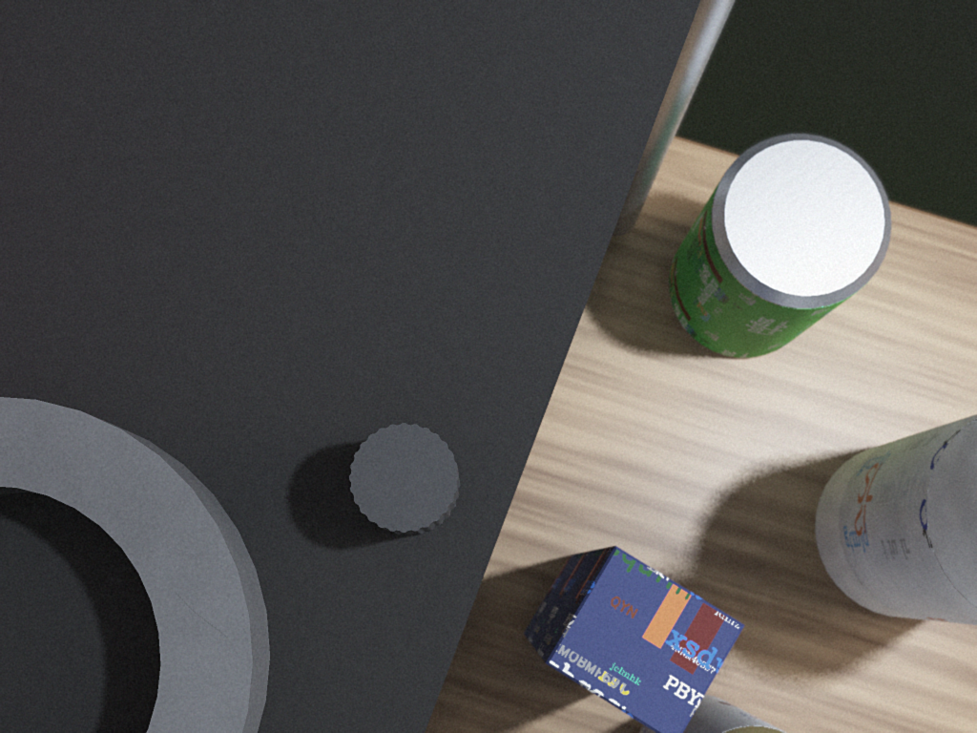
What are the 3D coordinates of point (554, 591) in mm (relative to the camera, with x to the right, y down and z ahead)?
(27, 91, 547)

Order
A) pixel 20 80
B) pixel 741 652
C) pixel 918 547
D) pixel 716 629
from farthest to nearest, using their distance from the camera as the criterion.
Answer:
pixel 741 652
pixel 918 547
pixel 716 629
pixel 20 80

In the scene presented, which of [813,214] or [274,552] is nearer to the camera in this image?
[274,552]

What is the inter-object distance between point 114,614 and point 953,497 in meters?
0.258

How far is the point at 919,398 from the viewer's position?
0.604m

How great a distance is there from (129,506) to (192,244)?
2.67 inches

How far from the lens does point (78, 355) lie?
0.317 metres

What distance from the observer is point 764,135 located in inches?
52.91

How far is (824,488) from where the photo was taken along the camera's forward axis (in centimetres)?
59.7

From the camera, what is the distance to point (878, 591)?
1.758ft

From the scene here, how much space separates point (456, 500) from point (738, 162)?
0.234m

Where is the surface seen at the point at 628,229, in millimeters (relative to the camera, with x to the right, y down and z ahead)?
(63, -62, 607)

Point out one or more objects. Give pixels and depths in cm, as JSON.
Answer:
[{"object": "cap", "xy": [405, 479], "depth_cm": 28.9}]

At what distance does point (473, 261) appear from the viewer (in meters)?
0.321

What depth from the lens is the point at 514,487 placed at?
1.028 ft

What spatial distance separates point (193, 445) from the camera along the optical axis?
31.4 centimetres

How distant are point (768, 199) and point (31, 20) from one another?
10.60 inches

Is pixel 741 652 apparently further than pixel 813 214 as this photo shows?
Yes
